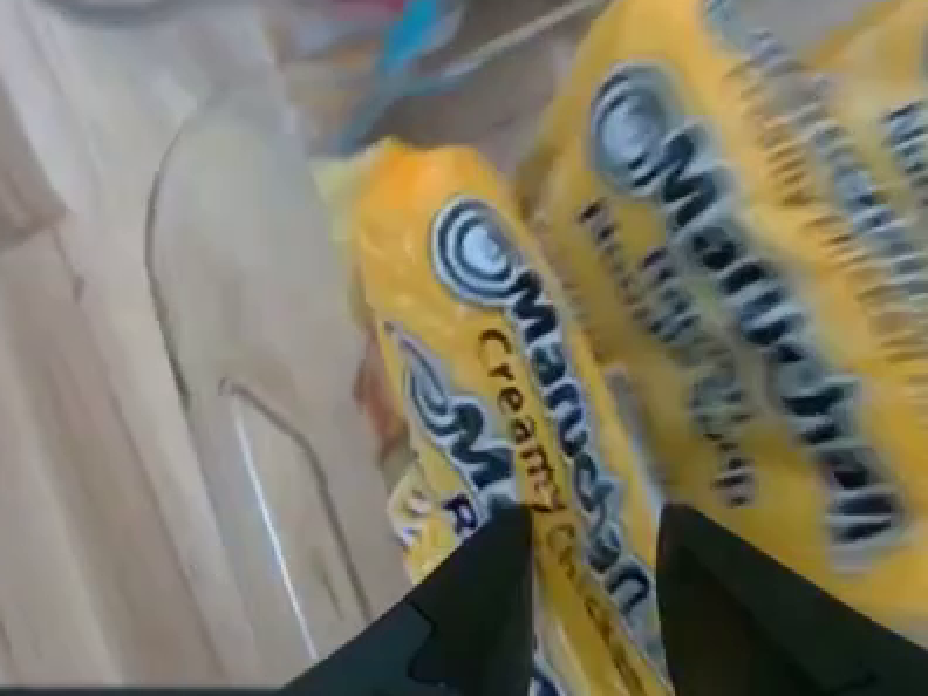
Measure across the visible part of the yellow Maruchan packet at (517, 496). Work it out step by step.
Actual size: about 3.0 cm
Endpoints: (448, 526), (629, 449)
Size in the image = sqrt((629 - 448)^2 + (526 - 449)^2) = 197 px
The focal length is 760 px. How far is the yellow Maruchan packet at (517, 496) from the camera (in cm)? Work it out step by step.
Distance = focal length * actual size / size in the image = 760 * 3.0 / 197 = 11.6 cm
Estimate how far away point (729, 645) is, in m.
0.076
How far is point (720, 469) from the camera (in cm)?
13.9
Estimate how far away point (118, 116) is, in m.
0.261
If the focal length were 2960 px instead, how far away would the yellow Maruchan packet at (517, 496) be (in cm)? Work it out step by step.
Distance = focal length * actual size / size in the image = 2960 * 3.0 / 197 = 45.1 cm
